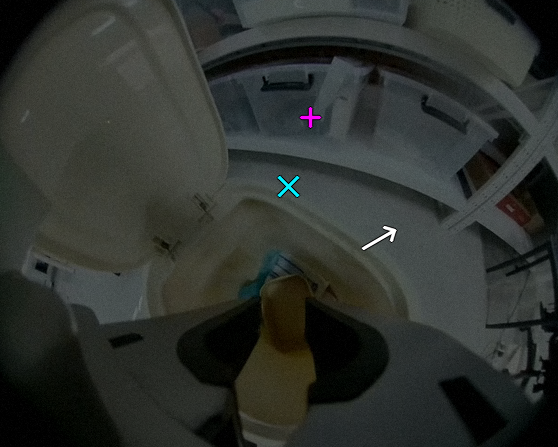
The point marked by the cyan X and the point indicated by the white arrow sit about 52 cm from each other.
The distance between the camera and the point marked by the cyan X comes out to 68 cm.
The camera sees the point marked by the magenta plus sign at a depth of 43 cm.
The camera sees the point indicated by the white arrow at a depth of 49 cm.
